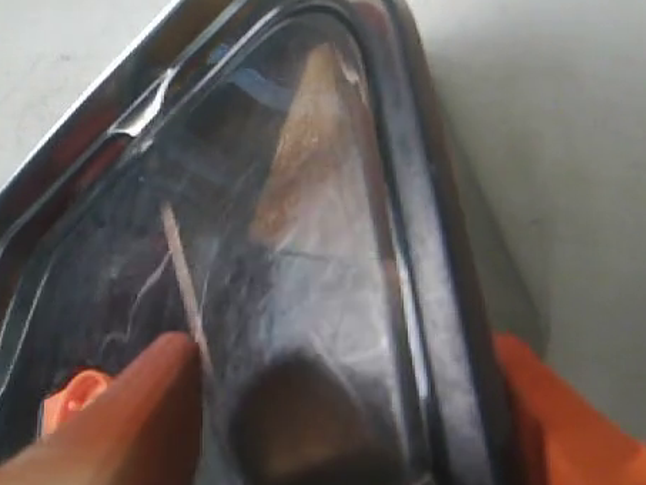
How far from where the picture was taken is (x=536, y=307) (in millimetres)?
186

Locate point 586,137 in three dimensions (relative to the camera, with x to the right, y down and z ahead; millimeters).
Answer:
(68, -27, 178)

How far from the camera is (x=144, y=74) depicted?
215 mm

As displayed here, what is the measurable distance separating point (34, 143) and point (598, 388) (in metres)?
0.32

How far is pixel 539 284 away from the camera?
18.5 cm

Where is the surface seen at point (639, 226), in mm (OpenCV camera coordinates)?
(76, -4, 168)

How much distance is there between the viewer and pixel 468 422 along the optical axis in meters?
0.10

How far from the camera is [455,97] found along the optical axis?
0.670 feet

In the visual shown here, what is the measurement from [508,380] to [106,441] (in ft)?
0.18

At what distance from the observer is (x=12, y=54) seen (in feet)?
1.34

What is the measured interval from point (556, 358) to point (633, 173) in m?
0.05

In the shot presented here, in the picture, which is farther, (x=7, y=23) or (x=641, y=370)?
(x=7, y=23)

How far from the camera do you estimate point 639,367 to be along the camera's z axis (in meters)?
0.17

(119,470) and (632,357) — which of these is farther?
(632,357)

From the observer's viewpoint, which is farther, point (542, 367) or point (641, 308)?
point (641, 308)

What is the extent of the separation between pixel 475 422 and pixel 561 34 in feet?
0.41

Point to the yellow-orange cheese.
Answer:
[305, 143]

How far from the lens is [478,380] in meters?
0.10
